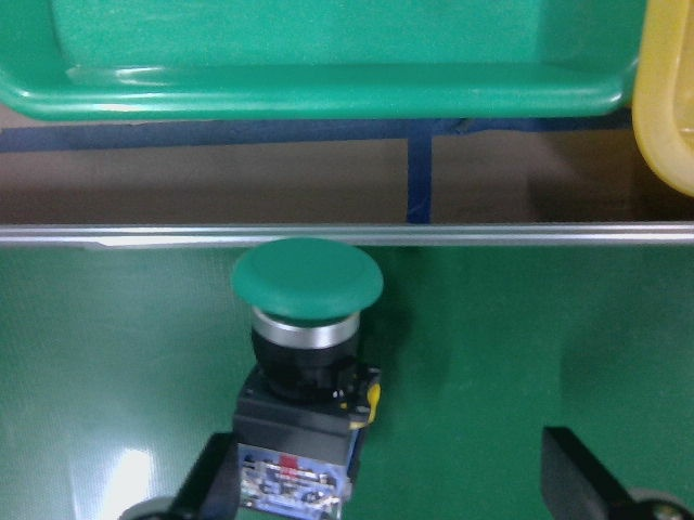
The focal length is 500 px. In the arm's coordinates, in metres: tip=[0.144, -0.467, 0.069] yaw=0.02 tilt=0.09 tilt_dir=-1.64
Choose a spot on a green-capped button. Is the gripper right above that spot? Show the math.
Green-capped button: pixel (297, 278)
Spot straight below the gripper: (385, 434)
Gap right in the image ≈ -0.023 m
Gap up in the image ≈ 0.059 m
Image right, in the arm's axes = (cos(yaw), sin(yaw)) = (cos(0.02), sin(0.02)) = (1.000, 0.020)
Image up, in the arm's axes = (-sin(yaw), cos(yaw)) = (-0.020, 1.000)
Move = gap right * image right + gap up * image up = -0.023 * (1.000, 0.020) + 0.059 * (-0.020, 1.000) = (-0.024, 0.059) m
New position = tip + move = (0.144, -0.467) + (-0.024, 0.059) = (0.120, -0.408) m
Length of the move = sqrt((-0.024)^2 + 0.059^2) = 0.064 m
Lined up (within 0.02 m)? 0.064 >= 0.02, so no
